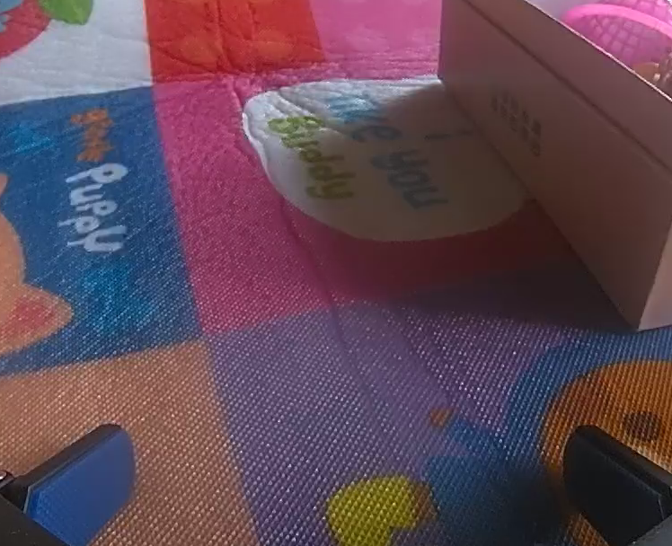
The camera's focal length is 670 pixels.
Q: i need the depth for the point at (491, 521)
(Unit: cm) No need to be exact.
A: From the viewpoint of this photo, the point at (491, 521) is 14 centimetres away.
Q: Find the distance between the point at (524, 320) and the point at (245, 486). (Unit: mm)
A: In the real scene, the point at (524, 320) and the point at (245, 486) are separated by 95 millimetres, point to point.
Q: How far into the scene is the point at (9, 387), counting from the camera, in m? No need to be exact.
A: The distance from the camera to the point at (9, 387) is 0.17 metres.
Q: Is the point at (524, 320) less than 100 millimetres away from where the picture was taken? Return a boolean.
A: false
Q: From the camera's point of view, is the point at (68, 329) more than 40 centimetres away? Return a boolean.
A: false
